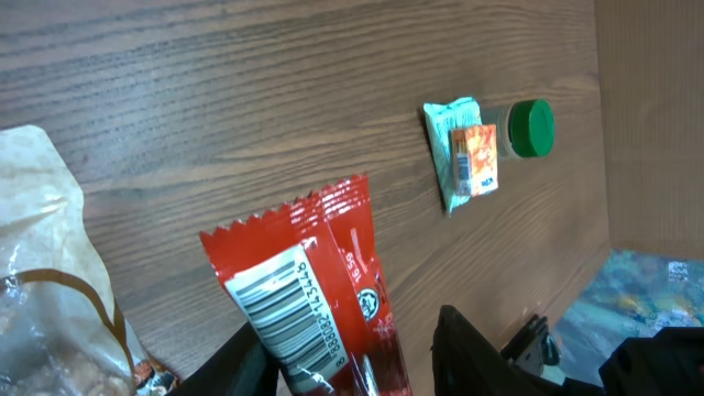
Of the spot at pixel (565,133) and the spot at pixel (483,75), the one in front from the camera's view is the spot at pixel (483,75).
The red packet at (319,292) lies at roughly 7.6 cm from the camera.
The camera is separated from the spot at pixel (83,109) by 20.8 cm.
Seen from the camera, the spot at pixel (88,43) lies at a depth of 20.9 cm.
Comparing the spot at pixel (321,58) with the spot at pixel (399,193), the nearer to the camera is the spot at pixel (321,58).
The z-distance from the camera to the spot at pixel (622,256) is 81.5 cm.
